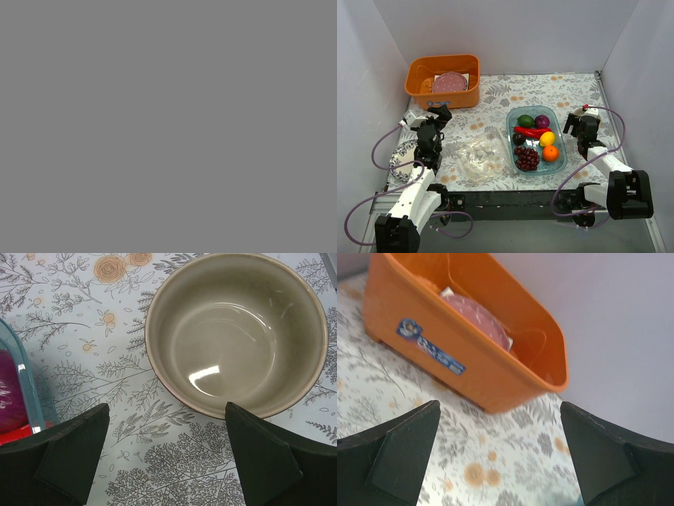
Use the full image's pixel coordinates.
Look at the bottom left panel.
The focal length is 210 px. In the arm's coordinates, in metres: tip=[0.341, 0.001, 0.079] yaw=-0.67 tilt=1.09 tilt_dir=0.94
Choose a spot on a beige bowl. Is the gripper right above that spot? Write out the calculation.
Beige bowl: pixel (237, 332)
Where the gripper would land: (172, 413)
Gap right in the image ≈ 0.068 m
Gap up in the image ≈ 0.080 m
Image right, in the arm's axes = (cos(yaw), sin(yaw)) = (cos(-0.67), sin(-0.67)) = (0.784, -0.621)
Image up, in the arm's axes = (-sin(yaw), cos(yaw)) = (0.621, 0.784)
Move = gap right × image right + gap up × image up = 0.068 × (0.784, -0.621) + 0.080 × (0.621, 0.784) = (0.103, 0.020) m
Goal = tip + move = (0.341, 0.001) + (0.103, 0.020) = (0.444, 0.021) m
Length of the move = √(0.103² + 0.020²) = 0.105 m
Lined up (within 0.02 m)? 0.105 ≥ 0.02, so no
